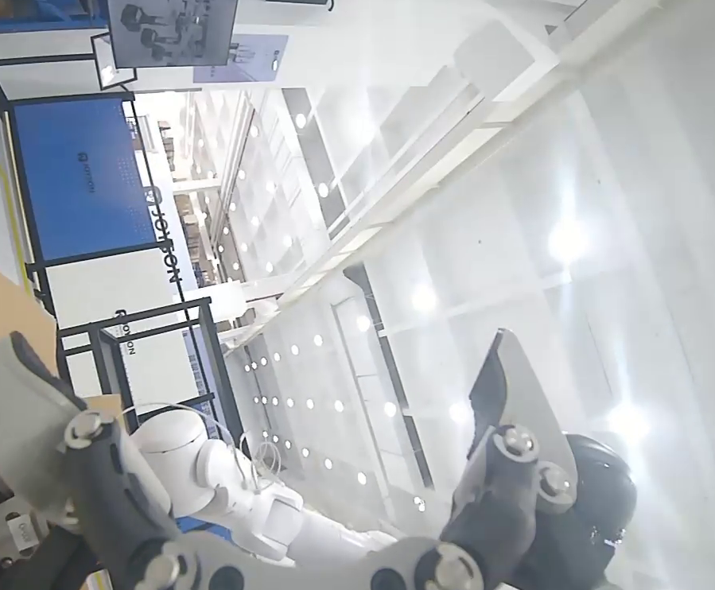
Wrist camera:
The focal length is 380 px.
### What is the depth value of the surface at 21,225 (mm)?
2759 mm

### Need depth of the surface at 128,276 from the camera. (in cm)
305.8 cm

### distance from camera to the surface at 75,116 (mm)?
3067 mm

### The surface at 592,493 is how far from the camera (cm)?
58.6 cm

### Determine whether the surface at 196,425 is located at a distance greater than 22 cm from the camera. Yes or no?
yes

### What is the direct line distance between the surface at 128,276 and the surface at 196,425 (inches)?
126.5 in

